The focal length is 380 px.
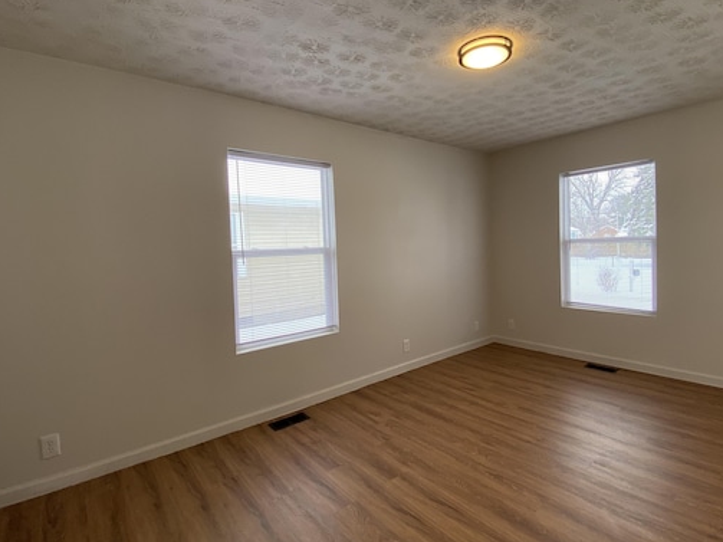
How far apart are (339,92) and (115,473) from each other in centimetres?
296

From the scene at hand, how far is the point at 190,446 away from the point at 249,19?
2.72 m

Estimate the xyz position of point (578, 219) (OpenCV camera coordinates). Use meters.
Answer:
(2.48, -0.60, 4.08)

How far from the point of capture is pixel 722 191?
303 centimetres

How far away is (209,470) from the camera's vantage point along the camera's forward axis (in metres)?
2.48

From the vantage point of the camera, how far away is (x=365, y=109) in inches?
125

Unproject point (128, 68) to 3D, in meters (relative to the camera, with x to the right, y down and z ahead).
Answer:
(-1.45, -1.28, 2.41)

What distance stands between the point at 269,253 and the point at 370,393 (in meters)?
1.59

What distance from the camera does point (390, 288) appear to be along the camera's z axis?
12.8 ft

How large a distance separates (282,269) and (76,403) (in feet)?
5.10

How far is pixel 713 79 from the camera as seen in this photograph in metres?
2.58

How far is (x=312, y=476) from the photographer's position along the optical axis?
2.34 meters

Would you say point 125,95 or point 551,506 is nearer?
point 551,506

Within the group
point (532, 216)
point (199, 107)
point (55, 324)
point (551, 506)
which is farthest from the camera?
point (532, 216)

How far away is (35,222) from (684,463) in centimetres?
403

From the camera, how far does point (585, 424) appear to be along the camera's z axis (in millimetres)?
2691

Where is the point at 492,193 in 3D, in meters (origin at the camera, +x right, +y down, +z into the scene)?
(1.77, -1.05, 4.88)

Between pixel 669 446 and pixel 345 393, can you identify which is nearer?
pixel 669 446

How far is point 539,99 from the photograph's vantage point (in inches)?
117

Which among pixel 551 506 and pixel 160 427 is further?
pixel 160 427

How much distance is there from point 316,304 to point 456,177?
2399 mm

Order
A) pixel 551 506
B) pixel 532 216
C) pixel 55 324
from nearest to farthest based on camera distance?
pixel 551 506
pixel 55 324
pixel 532 216

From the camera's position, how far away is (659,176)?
337 cm
